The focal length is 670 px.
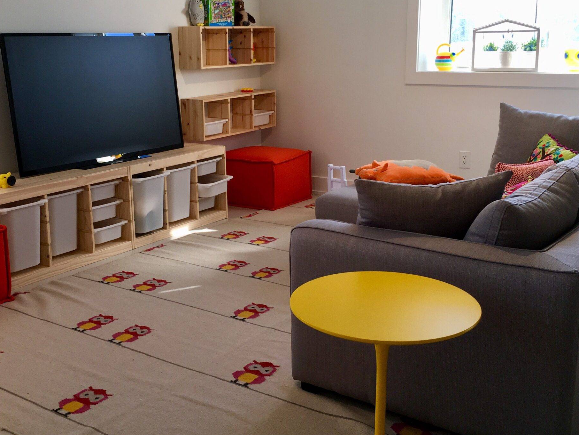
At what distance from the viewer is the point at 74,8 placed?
3.95 m

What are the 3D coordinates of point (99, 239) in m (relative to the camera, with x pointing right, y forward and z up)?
(-1.11, 3.84, -0.13)

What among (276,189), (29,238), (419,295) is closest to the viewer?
(419,295)

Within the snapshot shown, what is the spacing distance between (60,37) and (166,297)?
1598mm

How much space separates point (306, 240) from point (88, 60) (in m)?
2.26

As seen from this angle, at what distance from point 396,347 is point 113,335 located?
4.37 feet

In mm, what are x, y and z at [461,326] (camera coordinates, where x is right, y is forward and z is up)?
(389, 1545, -245)

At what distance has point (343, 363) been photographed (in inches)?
87.0

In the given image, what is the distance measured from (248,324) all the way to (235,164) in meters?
2.31

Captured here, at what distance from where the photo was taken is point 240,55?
5273 millimetres

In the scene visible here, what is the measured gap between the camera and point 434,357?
79.3 inches

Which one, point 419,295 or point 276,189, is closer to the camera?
point 419,295

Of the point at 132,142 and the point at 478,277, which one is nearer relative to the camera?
the point at 478,277

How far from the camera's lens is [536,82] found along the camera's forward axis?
178 inches

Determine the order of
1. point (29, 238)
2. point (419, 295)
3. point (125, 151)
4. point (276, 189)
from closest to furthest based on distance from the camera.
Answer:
point (419, 295) < point (29, 238) < point (125, 151) < point (276, 189)

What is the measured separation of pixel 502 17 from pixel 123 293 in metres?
3.27

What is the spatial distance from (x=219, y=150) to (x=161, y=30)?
920 mm

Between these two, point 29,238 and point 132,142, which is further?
point 132,142

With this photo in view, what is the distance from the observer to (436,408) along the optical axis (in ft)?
6.76

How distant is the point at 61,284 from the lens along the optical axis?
3.45 m

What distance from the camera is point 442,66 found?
486 centimetres

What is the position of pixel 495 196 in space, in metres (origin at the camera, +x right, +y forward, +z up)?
(0.63, 2.10, 0.07)

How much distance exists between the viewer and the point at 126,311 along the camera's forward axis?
3.09 meters
